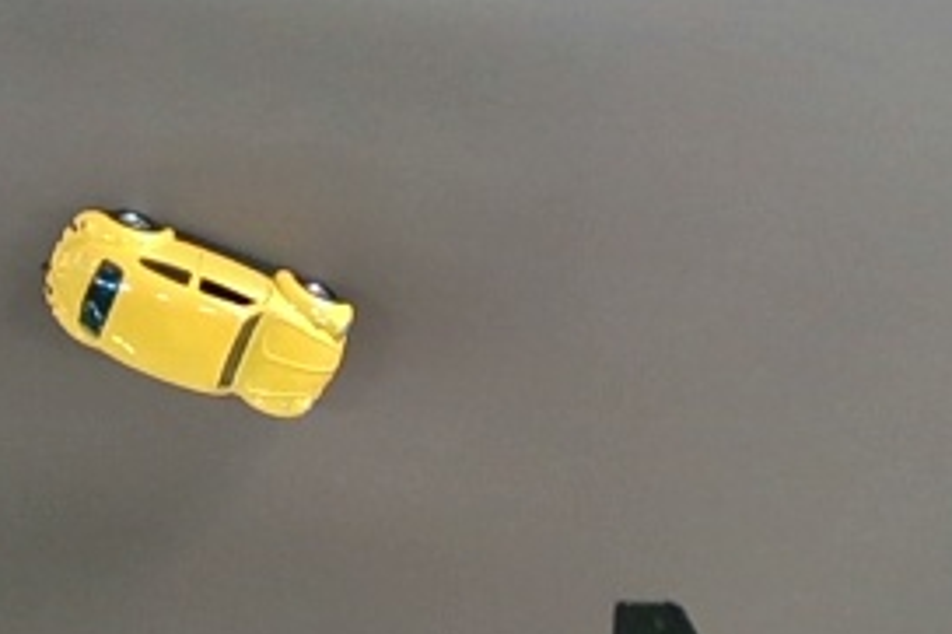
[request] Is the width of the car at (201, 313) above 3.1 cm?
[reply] Yes
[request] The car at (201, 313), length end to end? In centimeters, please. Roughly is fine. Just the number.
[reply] 11
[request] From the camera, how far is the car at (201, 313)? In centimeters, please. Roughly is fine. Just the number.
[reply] 45
